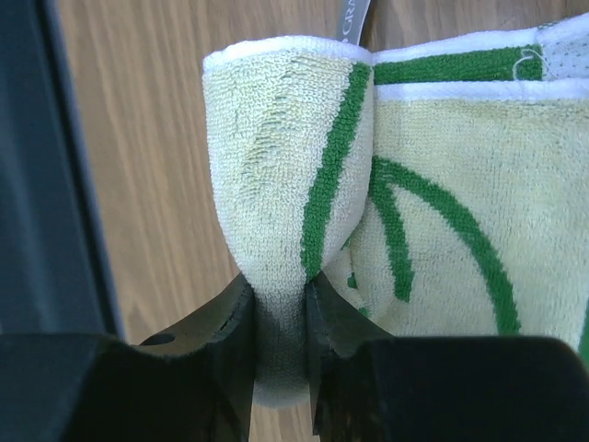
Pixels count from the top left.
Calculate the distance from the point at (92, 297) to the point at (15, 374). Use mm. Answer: Approx. 240 mm
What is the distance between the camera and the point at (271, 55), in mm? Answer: Approx. 106 mm
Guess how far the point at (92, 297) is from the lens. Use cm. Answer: Approx. 24 cm
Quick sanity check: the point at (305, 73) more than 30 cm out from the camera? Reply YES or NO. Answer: NO
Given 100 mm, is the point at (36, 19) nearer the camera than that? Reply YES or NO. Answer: NO
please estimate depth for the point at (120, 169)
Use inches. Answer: Approx. 8 in
